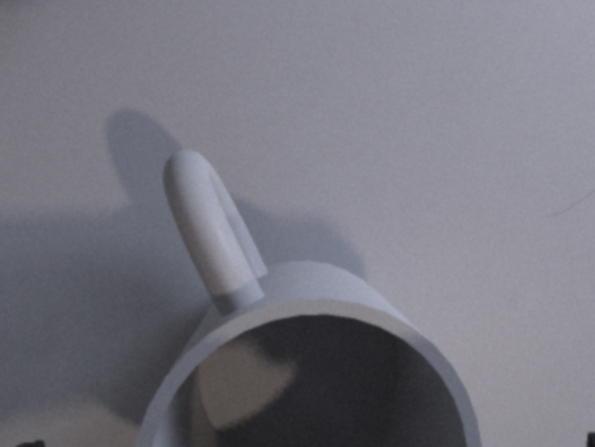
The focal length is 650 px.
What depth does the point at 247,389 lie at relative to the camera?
0.200 m

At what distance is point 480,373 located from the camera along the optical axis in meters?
0.206

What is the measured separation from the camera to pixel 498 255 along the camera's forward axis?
20.4 cm

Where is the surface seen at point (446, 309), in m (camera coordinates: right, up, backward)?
(0.048, -0.028, -0.204)

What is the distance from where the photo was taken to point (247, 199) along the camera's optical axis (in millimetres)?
202

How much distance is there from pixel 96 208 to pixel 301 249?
2.42 inches

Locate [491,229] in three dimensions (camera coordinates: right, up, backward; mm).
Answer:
(63, -2, -204)

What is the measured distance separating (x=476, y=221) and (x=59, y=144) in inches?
5.07

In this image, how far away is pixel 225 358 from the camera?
199 millimetres

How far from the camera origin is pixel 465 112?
202 mm

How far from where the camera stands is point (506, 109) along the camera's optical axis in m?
0.203

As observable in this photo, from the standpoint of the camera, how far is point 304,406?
0.200 meters

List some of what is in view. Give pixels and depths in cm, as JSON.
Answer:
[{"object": "mug", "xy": [298, 425], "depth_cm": 20.0}]
